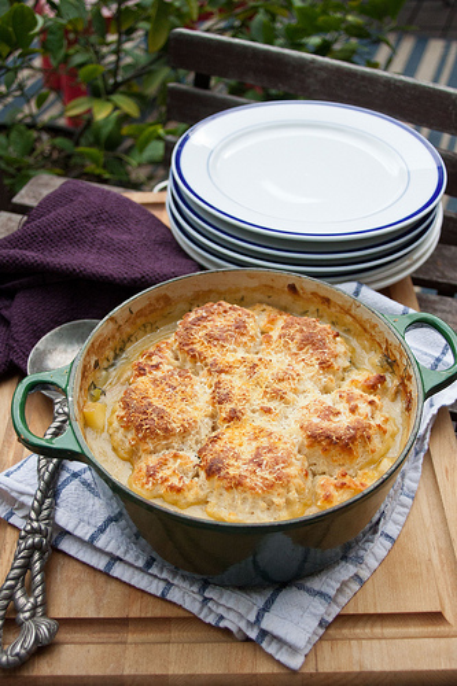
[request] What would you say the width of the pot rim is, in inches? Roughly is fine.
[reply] approximately 9 in
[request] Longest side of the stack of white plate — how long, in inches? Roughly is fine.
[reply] approximately 11 in
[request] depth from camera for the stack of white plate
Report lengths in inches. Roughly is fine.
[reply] approximately 40 in
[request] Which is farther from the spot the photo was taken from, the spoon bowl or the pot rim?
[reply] the spoon bowl
